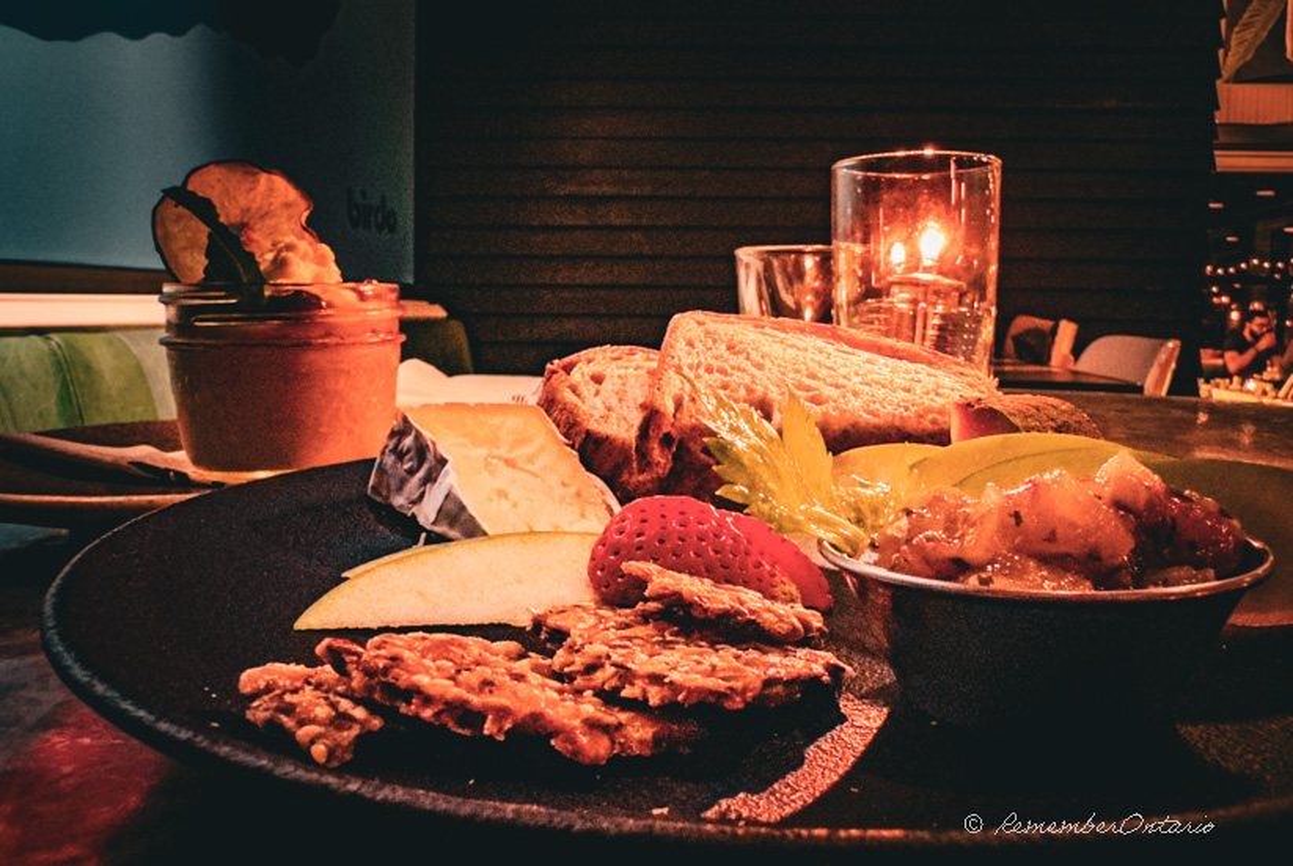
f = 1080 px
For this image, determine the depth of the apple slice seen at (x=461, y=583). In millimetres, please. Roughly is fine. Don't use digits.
Two hundred twenty millimetres.

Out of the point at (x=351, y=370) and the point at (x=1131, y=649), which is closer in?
The point at (x=1131, y=649).

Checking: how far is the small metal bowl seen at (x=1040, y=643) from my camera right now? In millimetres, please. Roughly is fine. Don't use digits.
One hundred fifty-seven millimetres.

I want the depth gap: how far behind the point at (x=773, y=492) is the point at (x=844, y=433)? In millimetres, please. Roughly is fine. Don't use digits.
Seventy-seven millimetres.

